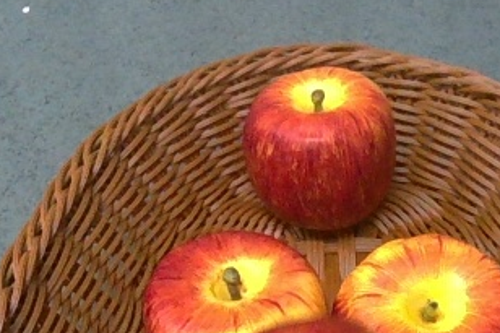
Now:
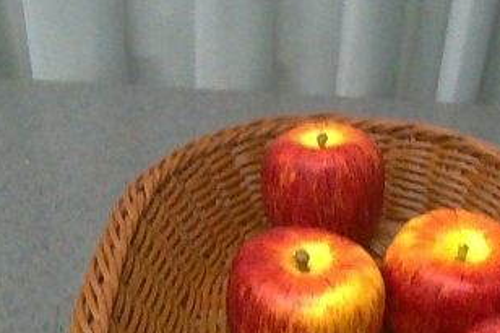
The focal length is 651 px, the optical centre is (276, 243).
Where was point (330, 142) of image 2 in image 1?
[327, 102]
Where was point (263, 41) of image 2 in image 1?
out of view
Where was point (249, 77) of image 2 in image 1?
out of view
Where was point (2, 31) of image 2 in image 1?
out of view
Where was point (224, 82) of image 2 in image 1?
out of view
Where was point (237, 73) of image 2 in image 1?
out of view
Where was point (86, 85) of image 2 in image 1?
out of view
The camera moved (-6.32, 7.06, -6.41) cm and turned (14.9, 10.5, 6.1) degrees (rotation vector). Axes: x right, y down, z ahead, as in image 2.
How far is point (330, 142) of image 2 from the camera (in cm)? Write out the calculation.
In image 1: (327, 102)
Lens distortion: small
Corrected for the turn = (327, 102) rotated by (-14.9, -10.5, -6.1) degrees = (201, 275)
Parallax in y = 275 - 142 = 133 px
Pixels from centre = 275 - 243 = 32 px
Depth = (focal length * move down - pixels from centre * move ahead) / parallax = (651 * 7.06 - 32 * (-6.41)) / 133 = (4596.06 - (-205.12)) / 133 = 4801.18 / 133 = 36.1 cm
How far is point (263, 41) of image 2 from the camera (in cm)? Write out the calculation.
In image 1: out of view, so can't triangulate
Depth by eye ≈ 63.9 cm
